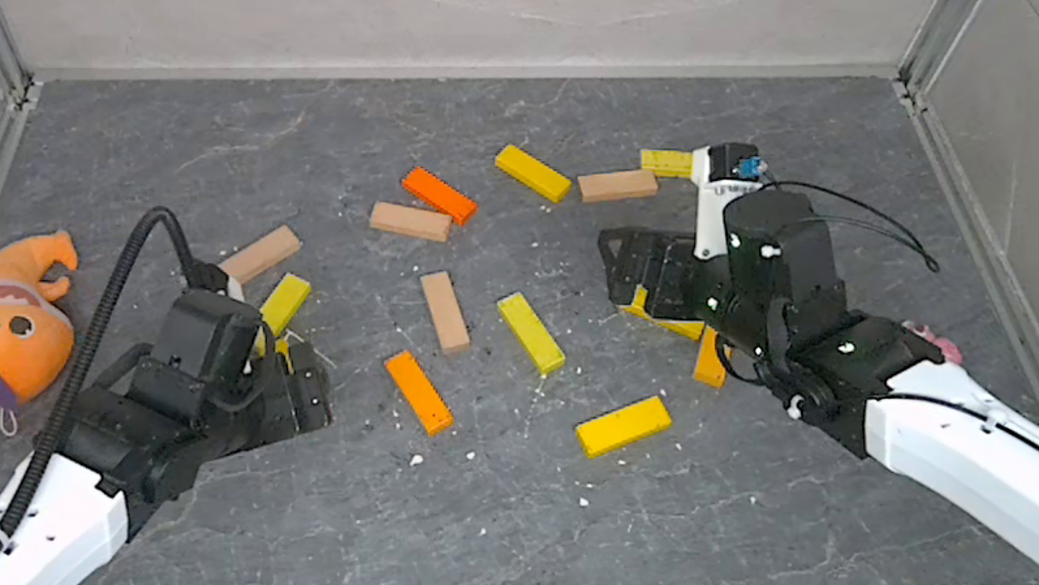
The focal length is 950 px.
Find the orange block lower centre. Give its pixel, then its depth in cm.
(426, 401), 93.7 cm
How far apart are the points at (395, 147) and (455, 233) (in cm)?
14.8
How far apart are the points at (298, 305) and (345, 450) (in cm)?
16.8
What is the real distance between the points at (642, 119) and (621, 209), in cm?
14.8
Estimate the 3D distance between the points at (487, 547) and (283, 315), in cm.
31.1
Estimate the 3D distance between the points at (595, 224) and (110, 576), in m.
0.610
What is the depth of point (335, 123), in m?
1.183
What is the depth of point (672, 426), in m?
0.924
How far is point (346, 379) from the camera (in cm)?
96.2
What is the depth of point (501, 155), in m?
1.135
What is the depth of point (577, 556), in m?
0.853
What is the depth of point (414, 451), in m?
0.914
